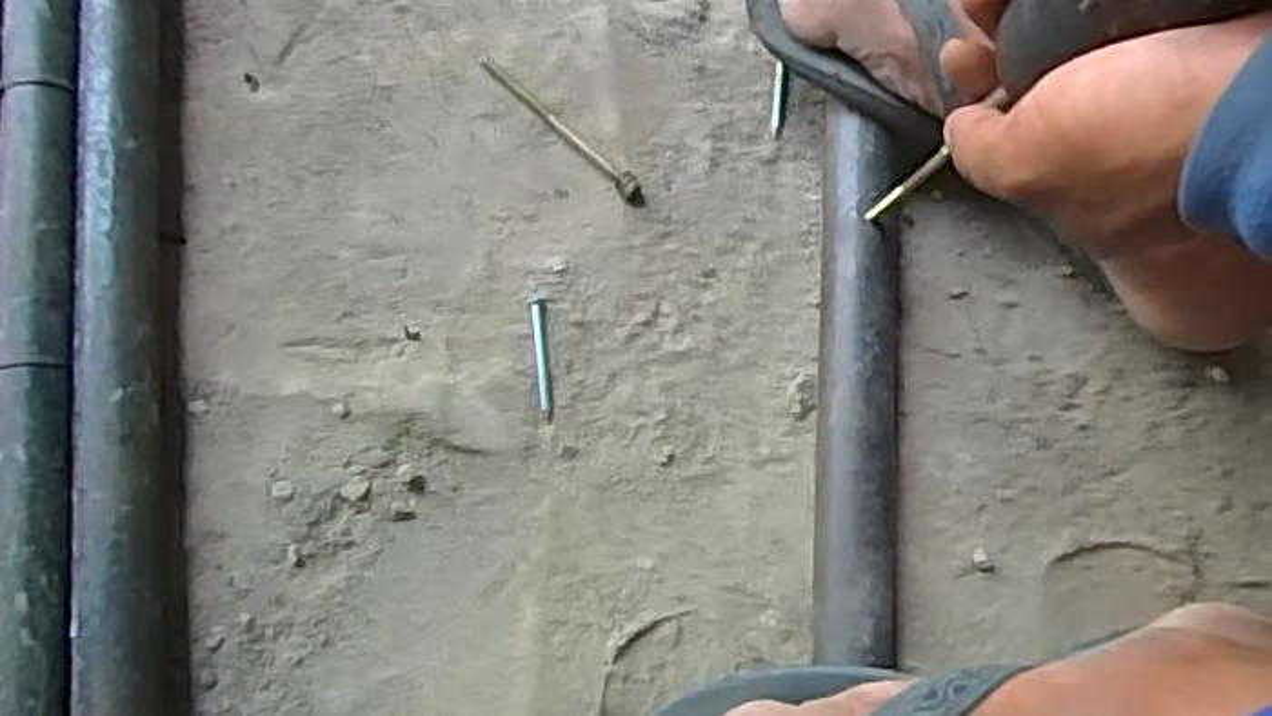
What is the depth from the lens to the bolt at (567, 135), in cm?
46.4
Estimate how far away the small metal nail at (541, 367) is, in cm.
44.1
